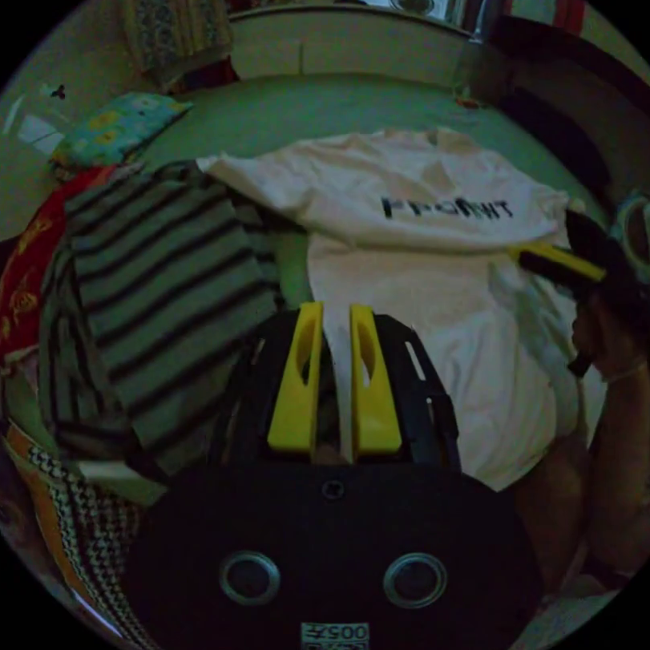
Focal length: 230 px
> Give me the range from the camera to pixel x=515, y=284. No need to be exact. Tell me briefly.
39 cm.
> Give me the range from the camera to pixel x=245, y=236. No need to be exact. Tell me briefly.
31 cm.
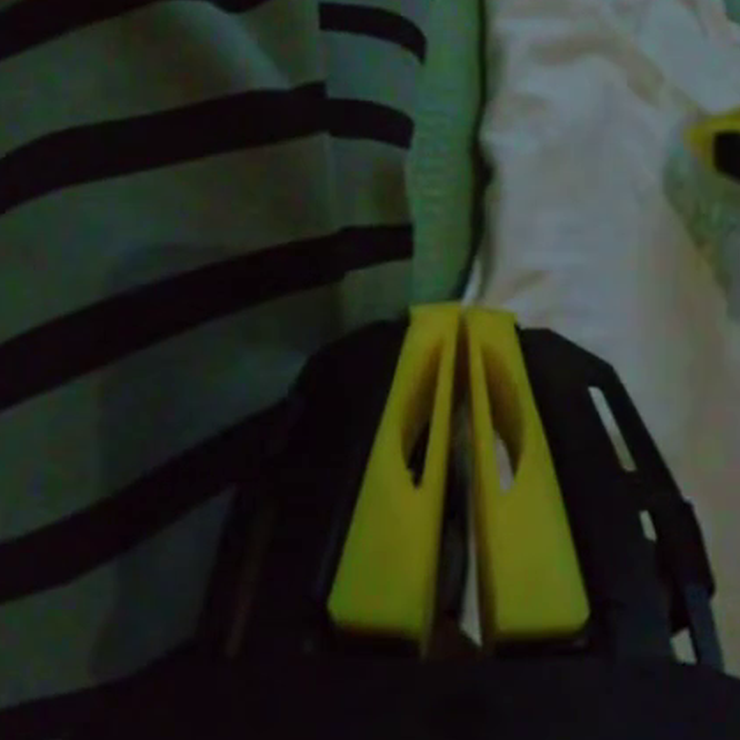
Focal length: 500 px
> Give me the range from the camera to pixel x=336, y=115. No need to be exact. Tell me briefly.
19 cm.
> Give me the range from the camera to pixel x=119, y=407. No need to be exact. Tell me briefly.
16 cm.
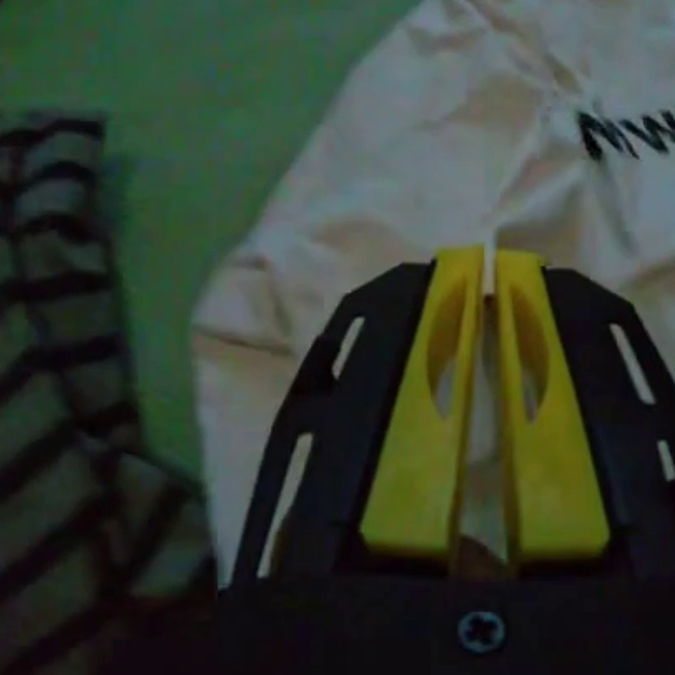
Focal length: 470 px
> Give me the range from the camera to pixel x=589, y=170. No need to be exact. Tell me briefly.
38 cm.
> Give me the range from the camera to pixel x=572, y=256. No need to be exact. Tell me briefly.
36 cm.
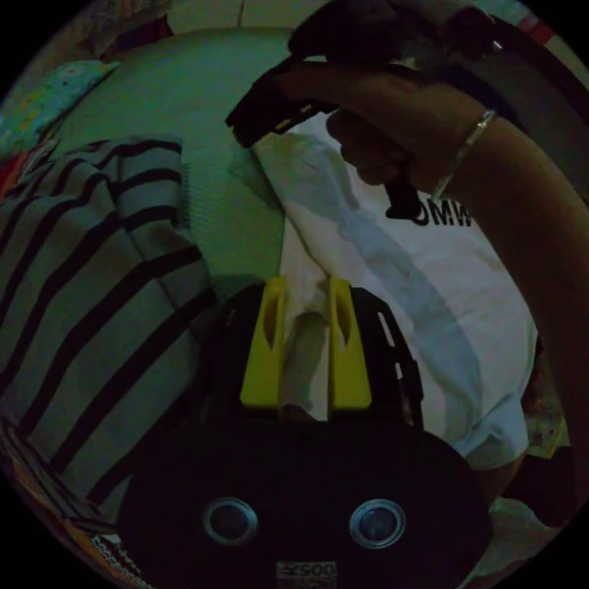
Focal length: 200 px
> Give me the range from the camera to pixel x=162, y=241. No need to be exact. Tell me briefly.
16 cm.
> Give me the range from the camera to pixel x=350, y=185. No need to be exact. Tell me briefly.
34 cm.
